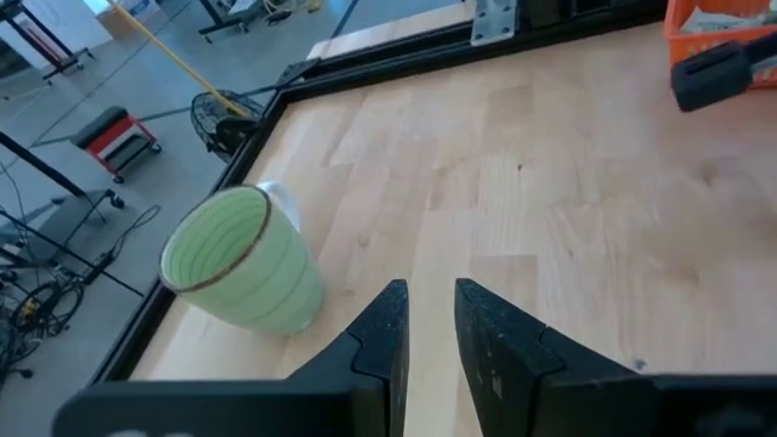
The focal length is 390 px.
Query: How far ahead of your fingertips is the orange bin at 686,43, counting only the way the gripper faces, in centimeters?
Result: 22.6 cm
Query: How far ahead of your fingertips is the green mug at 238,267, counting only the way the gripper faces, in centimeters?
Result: 11.5 cm
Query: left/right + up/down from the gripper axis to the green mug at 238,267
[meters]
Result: 0.102 m left, 0.050 m down
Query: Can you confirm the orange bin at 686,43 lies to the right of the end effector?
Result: yes
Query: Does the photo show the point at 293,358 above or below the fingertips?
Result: below
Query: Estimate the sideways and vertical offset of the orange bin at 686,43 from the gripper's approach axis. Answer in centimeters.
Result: 21.1 cm right, 8.3 cm up
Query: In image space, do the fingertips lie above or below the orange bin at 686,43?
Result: below
